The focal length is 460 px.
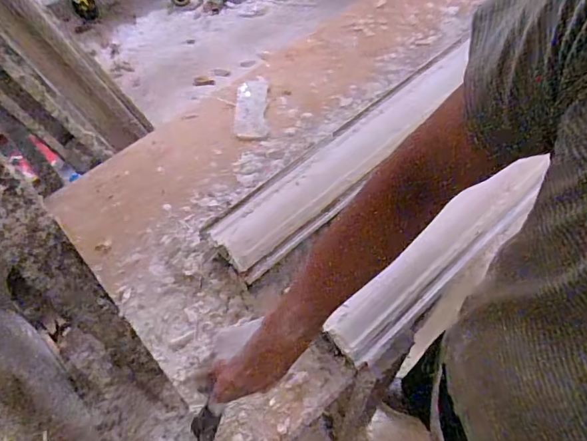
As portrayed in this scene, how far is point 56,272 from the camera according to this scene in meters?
0.906

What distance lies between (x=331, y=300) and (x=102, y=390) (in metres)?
1.060

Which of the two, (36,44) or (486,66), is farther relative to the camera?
(36,44)

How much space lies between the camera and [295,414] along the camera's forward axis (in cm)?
63.4

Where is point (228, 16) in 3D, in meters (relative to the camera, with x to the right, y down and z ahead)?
(-0.347, -1.086, 2.469)

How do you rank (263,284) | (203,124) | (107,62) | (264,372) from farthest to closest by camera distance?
1. (107,62)
2. (203,124)
3. (263,284)
4. (264,372)

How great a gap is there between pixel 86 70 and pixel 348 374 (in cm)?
82.5

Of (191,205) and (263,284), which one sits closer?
(263,284)

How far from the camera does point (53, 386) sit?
4.147ft

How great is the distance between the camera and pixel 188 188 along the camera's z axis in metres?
0.837

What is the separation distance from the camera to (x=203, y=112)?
92.9cm

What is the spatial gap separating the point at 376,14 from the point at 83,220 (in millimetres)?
817

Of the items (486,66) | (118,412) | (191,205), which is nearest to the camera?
(486,66)

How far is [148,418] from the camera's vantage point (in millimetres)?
1317

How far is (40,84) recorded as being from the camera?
0.829 metres

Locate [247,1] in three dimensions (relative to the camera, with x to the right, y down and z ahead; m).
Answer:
(-0.248, -1.189, 2.514)

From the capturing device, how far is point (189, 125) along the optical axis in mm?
911

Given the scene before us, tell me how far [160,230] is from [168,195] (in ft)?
0.239

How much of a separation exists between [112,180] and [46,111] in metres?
0.189

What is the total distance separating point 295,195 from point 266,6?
6.934 ft

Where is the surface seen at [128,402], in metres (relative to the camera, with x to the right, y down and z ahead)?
(-0.473, 0.519, 1.322)

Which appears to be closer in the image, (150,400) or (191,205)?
(191,205)

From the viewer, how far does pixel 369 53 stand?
104.0cm
